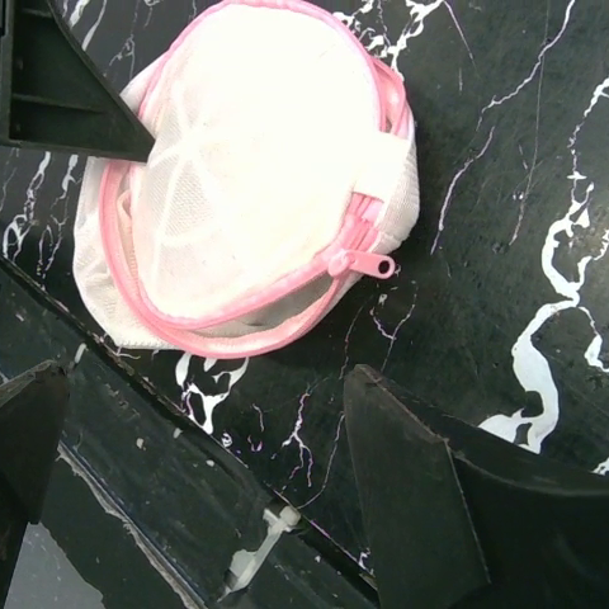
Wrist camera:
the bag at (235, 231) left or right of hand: Right.
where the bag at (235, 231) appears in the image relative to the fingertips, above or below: Above.
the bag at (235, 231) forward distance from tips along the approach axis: 9 cm.
